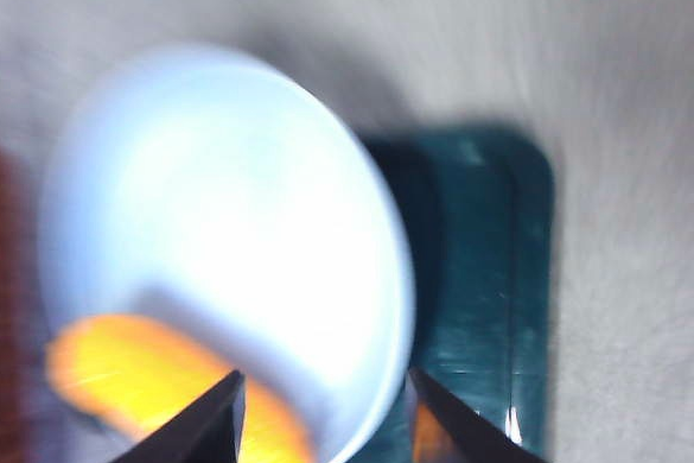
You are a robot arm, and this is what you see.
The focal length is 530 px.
Input: Need the left-right offset of the plate located at x=233, y=213 wrt the fingertips. In cm, please. Format: JSON Positive means left.
Output: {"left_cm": 5}
Input: Report the distance the plate located at x=233, y=213 lies ahead of the fingertips along the gripper's heading. In cm, please. Format: JSON
Output: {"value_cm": 16}
